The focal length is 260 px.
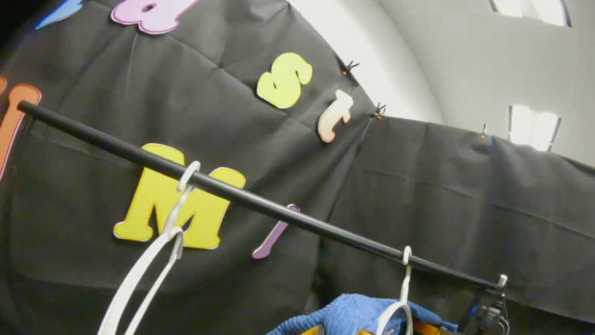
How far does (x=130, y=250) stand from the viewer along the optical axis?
0.477 meters

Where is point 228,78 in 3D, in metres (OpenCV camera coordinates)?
(-0.179, -0.262, 0.607)

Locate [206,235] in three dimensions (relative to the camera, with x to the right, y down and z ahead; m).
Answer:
(-0.248, 0.192, 0.630)

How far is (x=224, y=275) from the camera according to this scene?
2.268 feet

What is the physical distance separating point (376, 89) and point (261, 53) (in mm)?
942

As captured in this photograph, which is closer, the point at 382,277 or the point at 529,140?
the point at 382,277

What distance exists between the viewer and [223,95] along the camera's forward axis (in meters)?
0.613

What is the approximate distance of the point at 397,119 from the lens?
109.3 centimetres

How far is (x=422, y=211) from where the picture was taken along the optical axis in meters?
0.841

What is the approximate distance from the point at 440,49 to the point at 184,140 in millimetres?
2075

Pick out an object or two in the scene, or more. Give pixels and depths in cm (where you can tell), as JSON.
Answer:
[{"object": "black rail", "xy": [243, 199], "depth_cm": 22.9}, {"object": "blue ribbed garment", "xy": [343, 319]}, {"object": "empty white hanger", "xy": [128, 307]}]

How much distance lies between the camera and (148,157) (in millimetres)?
204

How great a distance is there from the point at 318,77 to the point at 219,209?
0.582 metres

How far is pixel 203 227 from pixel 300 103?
522 mm

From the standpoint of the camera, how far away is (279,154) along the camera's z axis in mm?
791

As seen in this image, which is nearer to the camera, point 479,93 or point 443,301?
point 443,301

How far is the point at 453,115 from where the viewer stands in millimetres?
2350

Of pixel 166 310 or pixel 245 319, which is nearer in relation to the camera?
pixel 166 310
